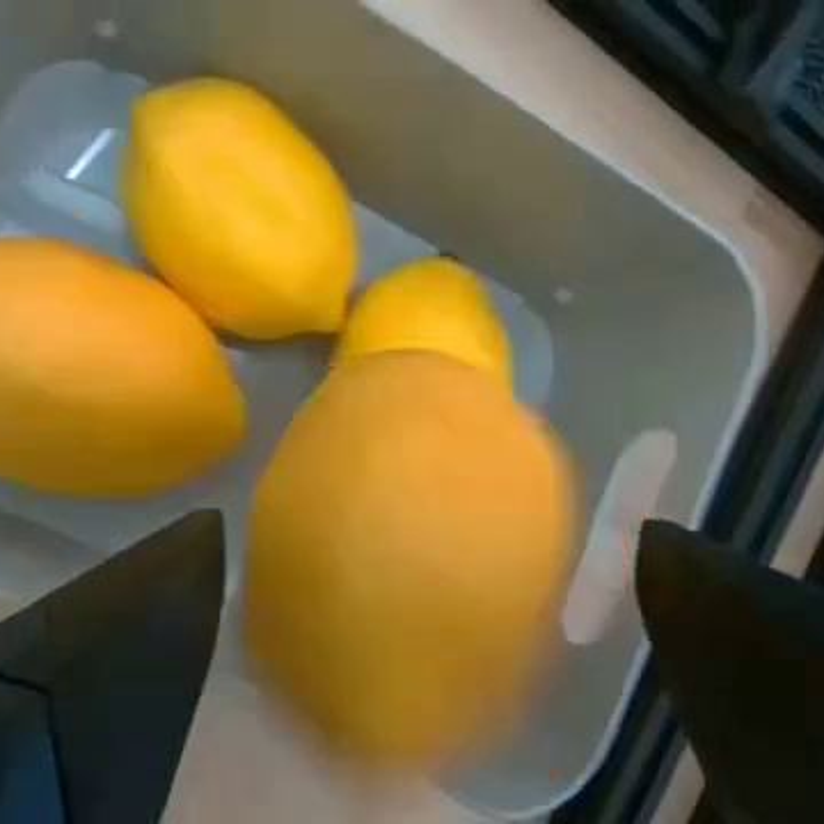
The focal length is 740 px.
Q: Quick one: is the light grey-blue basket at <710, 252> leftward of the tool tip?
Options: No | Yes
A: No
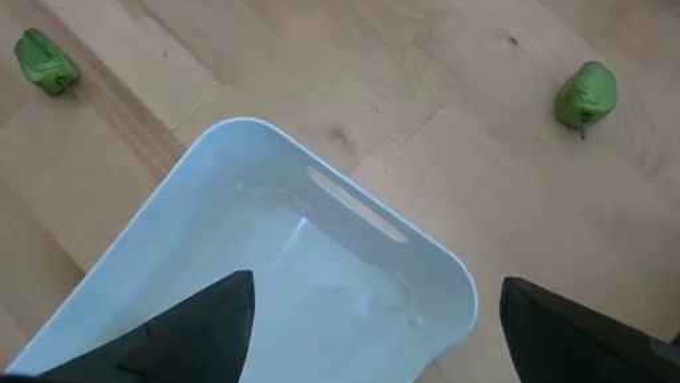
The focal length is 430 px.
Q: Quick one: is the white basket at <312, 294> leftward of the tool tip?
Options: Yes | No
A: Yes
